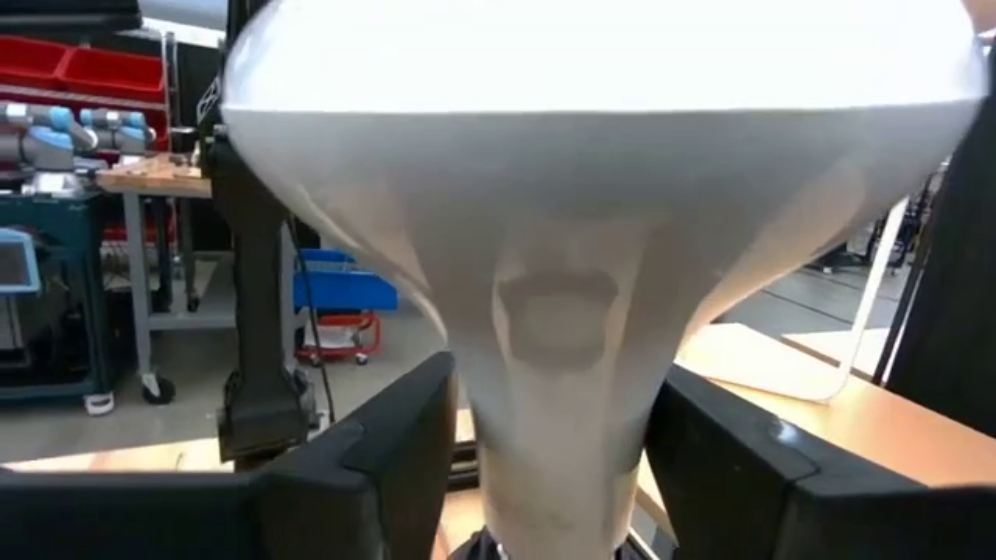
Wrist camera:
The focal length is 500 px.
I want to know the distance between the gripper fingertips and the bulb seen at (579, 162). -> Estimated at 6.6 centimetres.
